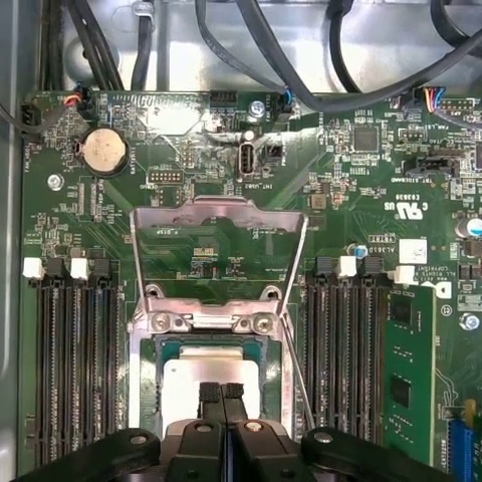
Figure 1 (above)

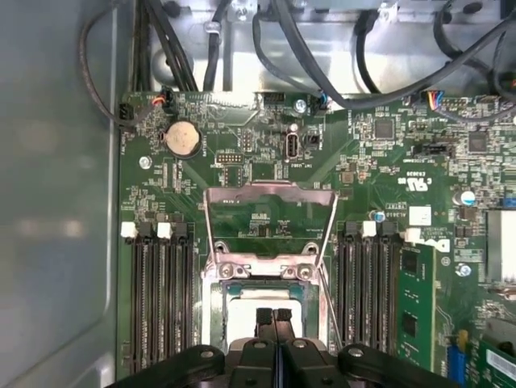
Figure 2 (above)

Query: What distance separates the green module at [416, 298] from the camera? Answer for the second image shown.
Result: 17.0 cm
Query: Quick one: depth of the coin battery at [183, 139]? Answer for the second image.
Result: 19.0 cm
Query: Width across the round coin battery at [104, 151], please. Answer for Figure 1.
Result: 2.4 cm
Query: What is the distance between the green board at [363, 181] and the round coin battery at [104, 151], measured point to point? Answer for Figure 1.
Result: 12.1 cm
